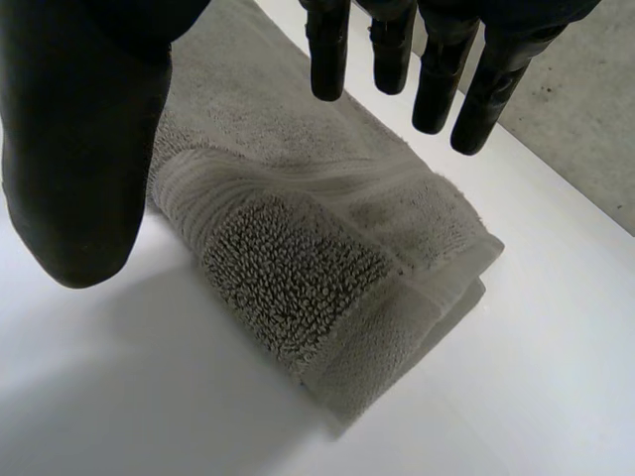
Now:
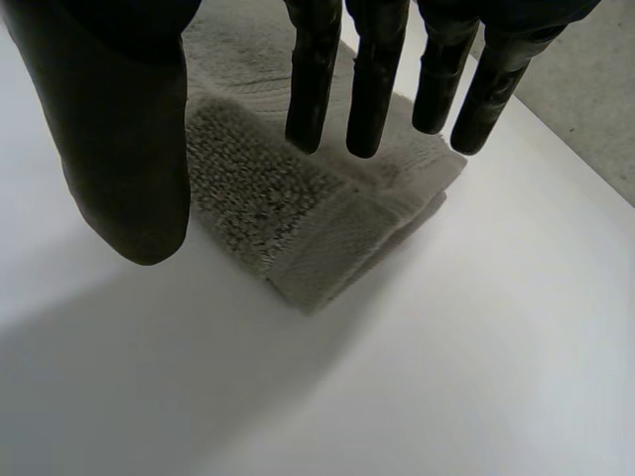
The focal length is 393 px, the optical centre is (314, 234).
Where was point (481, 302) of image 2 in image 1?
[564, 430]
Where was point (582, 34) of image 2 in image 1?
[624, 115]
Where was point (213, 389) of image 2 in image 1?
out of view
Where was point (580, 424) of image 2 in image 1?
out of view
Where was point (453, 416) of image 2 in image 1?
out of view
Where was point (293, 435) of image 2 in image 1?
out of view
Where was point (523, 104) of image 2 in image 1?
[565, 181]
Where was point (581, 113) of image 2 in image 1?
[629, 191]
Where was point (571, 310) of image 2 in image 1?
out of view
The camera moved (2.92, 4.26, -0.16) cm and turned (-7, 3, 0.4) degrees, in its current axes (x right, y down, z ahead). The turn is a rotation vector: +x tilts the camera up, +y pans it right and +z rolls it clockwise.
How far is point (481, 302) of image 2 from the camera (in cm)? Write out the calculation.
In image 1: (564, 430)
Lens distortion: small
Without the rotation = (564, 430) rotated by (7, -3, -0.4) degrees = (526, 367)
Parallax in y = 367 - 302 = 65 px
Pixels from centre = 367 - 234 = 133 px
Depth = (focal length · move down - pixels from centre · move ahead) / parallax = (393 · 4.26 - 133 · (-0.16)) / 65 = (1674.18 - (-21.28)) / 65 = 1695.46 / 65 = 26.1 cm
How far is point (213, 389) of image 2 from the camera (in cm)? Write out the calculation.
In image 1: out of view, so can't triangulate
Estimated depth ≈ 17.4 cm
